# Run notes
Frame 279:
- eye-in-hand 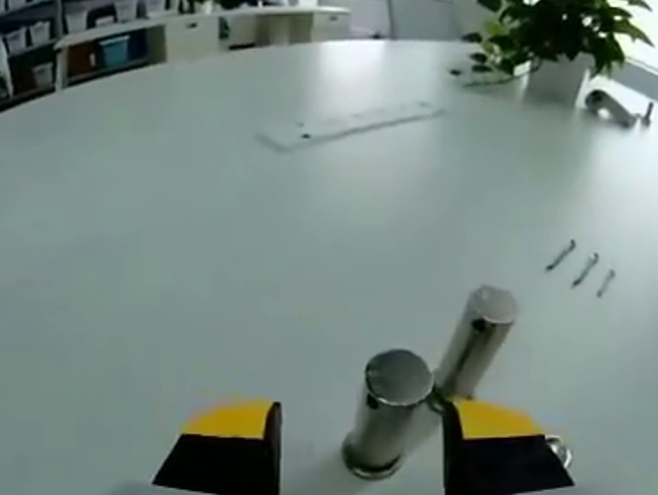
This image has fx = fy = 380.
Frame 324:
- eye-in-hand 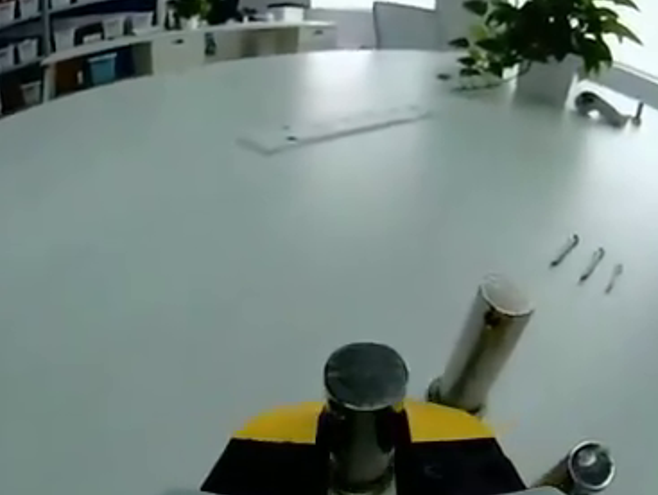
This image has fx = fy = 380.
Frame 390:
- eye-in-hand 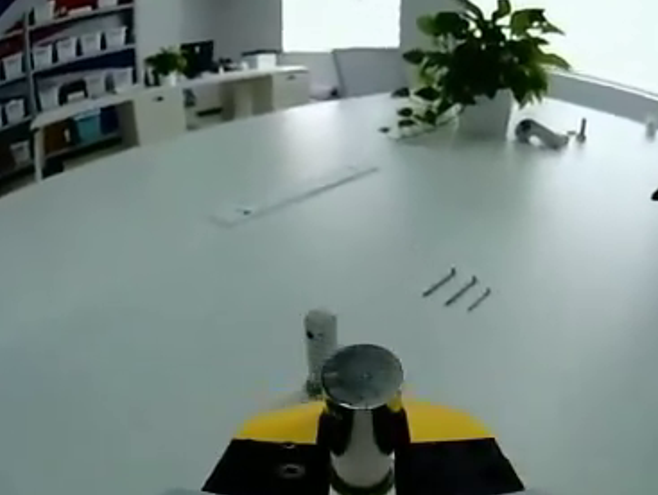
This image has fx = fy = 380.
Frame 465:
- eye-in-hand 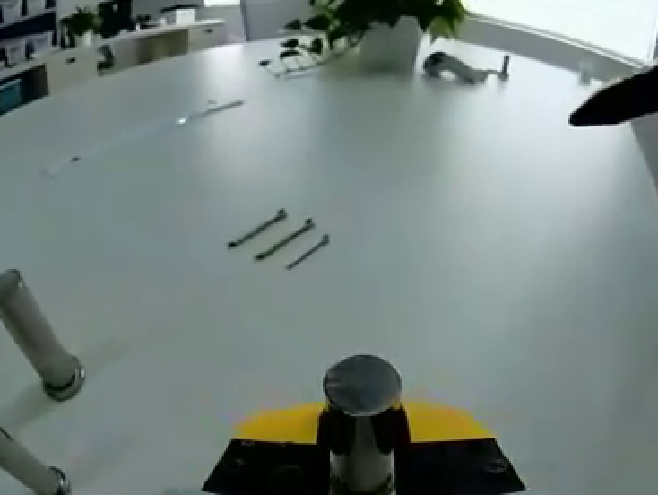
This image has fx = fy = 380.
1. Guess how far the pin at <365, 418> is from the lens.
Estimated at 3.3 inches.
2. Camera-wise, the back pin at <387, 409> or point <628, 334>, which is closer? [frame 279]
The back pin at <387, 409> sits closer.
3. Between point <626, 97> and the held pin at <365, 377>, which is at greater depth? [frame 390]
Point <626, 97>, it's more distant.
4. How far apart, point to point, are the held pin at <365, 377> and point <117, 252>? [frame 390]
I'd say 16.9 inches.
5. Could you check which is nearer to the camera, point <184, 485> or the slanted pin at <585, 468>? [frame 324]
That's the slanted pin at <585, 468>.
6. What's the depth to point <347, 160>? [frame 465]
13.8 inches.
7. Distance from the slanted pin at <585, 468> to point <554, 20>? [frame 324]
About 33.9 inches.
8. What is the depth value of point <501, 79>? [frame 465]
Somewhere near 32.1 inches.
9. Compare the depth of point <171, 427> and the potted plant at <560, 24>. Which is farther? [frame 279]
The potted plant at <560, 24>.
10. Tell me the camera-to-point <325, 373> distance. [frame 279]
Around 6.9 inches.
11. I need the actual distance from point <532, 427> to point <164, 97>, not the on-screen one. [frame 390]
I'd say 117.2 inches.
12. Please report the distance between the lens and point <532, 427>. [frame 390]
Looks like 8.1 inches.
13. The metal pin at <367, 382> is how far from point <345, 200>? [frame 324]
My estimate is 8.0 inches.
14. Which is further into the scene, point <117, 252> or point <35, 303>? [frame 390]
It would be point <117, 252>.
